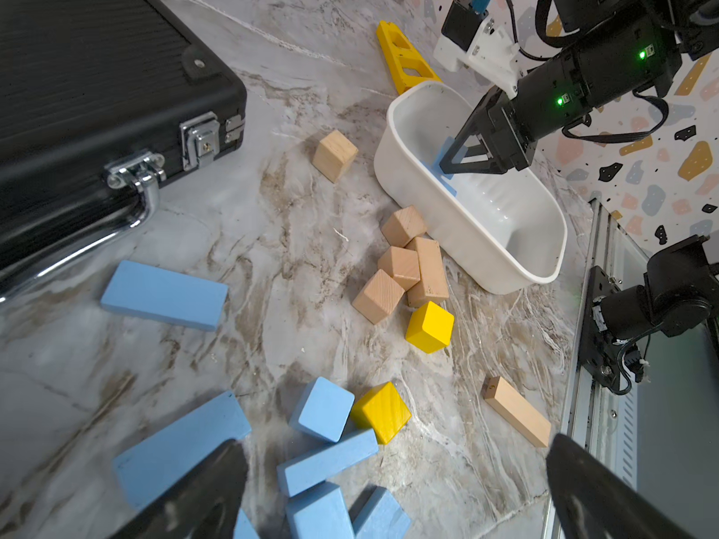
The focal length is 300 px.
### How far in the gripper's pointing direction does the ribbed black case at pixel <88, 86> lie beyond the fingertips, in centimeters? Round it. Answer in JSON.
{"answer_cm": 14}

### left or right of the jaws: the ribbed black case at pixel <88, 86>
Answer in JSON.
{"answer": "left"}

